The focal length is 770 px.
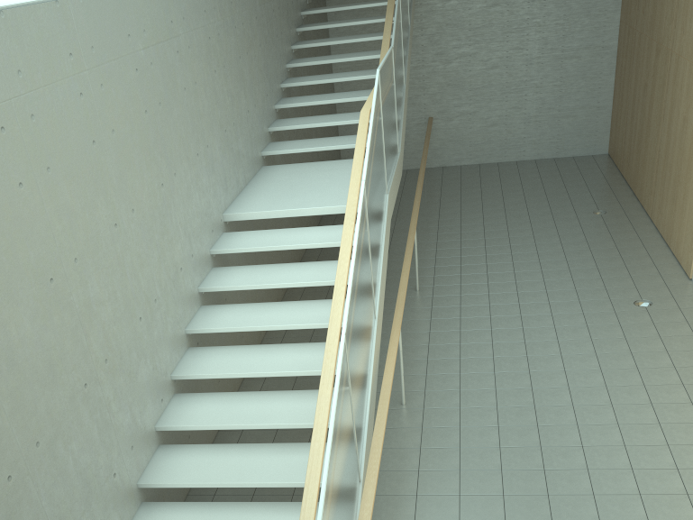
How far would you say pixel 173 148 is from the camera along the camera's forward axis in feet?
20.9

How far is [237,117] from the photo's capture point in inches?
325

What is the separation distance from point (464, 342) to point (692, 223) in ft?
9.85

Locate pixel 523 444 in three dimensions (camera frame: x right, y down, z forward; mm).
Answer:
(1446, 1479, 6113)

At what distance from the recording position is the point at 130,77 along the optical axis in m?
5.66

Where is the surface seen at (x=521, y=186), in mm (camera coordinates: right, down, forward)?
(2810, -1113, 13109)

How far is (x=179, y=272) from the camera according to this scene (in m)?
6.22

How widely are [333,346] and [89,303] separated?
1.50 meters

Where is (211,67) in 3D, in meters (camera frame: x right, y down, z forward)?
(-1.22, -1.67, 7.52)

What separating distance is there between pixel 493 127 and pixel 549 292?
6096mm

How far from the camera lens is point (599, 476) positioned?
5.62 metres

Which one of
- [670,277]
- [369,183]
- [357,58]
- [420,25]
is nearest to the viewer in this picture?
[369,183]

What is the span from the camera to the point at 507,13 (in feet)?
45.6

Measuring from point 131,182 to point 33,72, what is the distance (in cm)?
120

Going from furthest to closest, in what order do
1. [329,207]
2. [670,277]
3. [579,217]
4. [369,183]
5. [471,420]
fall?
[579,217], [670,277], [329,207], [471,420], [369,183]

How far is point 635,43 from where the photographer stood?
12.4m

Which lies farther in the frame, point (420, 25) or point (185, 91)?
point (420, 25)

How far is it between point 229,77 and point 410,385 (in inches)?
136

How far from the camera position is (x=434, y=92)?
1442 cm

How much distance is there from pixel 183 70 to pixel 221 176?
3.54 feet

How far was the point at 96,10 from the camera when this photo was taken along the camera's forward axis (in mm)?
5253

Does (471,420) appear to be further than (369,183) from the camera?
Yes

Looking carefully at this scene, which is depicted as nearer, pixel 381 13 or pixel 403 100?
pixel 403 100
